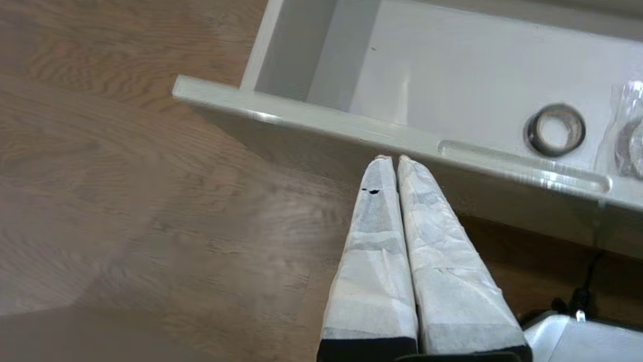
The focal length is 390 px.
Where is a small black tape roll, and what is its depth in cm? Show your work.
Pixel: (558, 111)
Endpoints: (533, 148), (578, 113)
Apparent size = √((578 - 533)² + (148 - 113)²) = 57 px
Actual size ≈ 7.4 cm
Depth = focal length · actual size / apparent size = 390 · 7.4 / 57 = 50.6 cm
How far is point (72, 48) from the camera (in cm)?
109.7
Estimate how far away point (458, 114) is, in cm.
51.0
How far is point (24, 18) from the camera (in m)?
1.141
